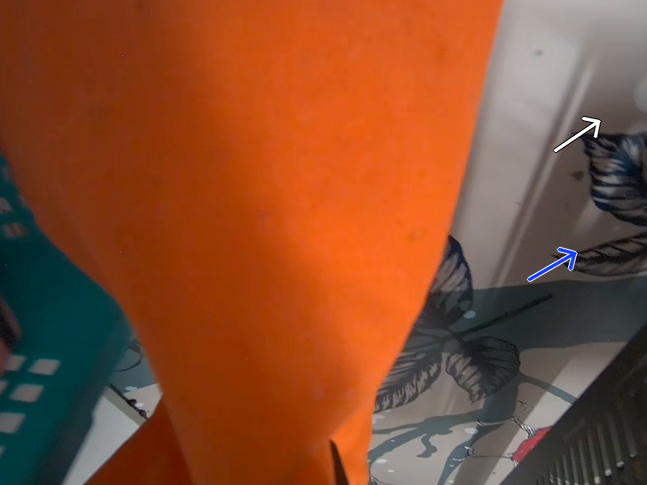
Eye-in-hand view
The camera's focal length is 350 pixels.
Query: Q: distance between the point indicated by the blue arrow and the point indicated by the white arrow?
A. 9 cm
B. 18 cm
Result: A. 9 cm
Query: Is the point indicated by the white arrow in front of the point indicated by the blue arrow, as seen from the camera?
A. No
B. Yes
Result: B. Yes
